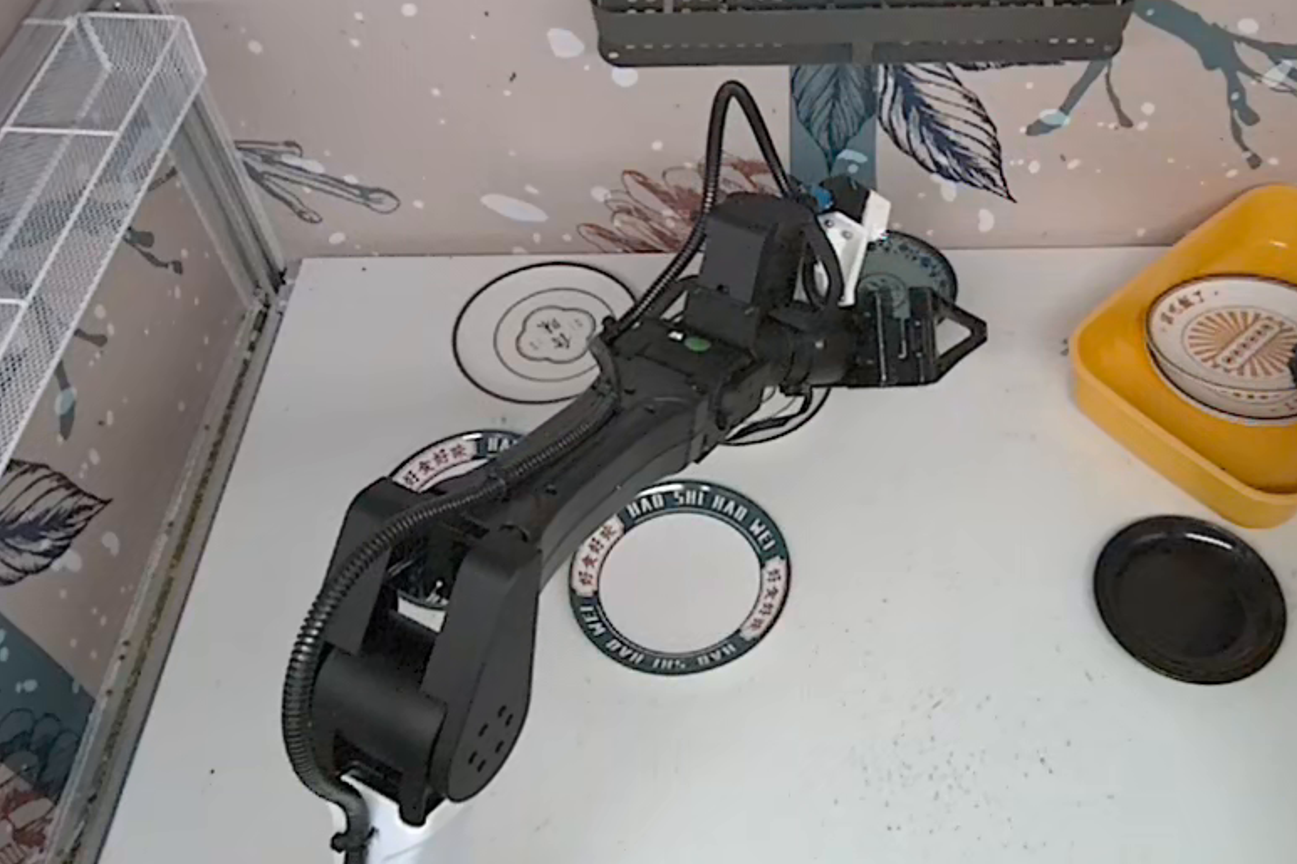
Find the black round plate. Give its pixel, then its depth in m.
(1180, 593), 0.968 m
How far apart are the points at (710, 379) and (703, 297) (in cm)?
7.5
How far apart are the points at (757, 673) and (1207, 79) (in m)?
0.671
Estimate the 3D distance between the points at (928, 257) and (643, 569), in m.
0.440
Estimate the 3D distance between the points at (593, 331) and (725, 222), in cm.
45.8
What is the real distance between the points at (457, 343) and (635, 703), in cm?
40.4
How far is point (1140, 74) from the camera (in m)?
1.120
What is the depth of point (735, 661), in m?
0.933
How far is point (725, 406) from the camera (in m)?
0.714
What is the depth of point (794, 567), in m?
0.994
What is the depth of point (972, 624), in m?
0.969
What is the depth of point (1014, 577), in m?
0.987
